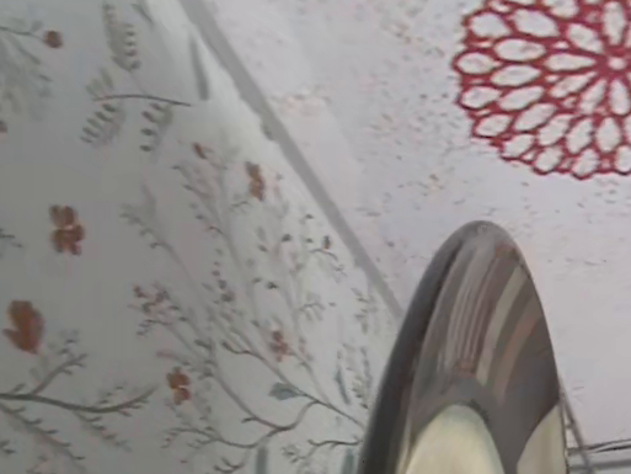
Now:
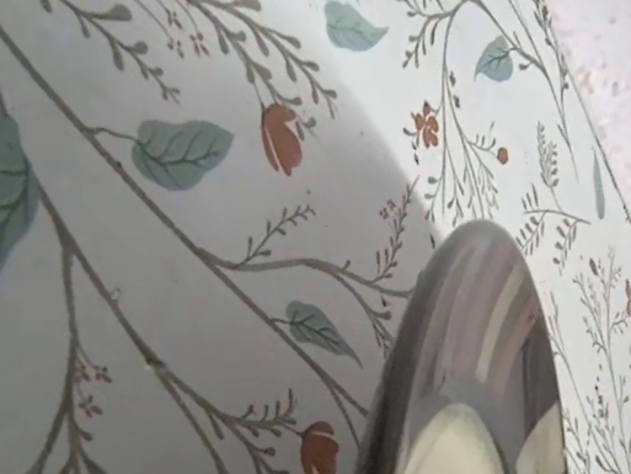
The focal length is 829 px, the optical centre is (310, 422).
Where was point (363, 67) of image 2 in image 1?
out of view
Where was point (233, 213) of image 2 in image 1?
out of view
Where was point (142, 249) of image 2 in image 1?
out of view
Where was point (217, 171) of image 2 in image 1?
out of view
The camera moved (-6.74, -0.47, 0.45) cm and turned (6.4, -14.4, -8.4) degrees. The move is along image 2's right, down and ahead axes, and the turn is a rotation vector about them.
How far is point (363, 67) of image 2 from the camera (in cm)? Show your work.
Same point in image 1: out of view, so can't triangulate
Depth ~ 23.8 cm
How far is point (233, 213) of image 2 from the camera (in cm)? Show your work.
Same point in image 1: out of view, so can't triangulate
Depth ~ 19.3 cm
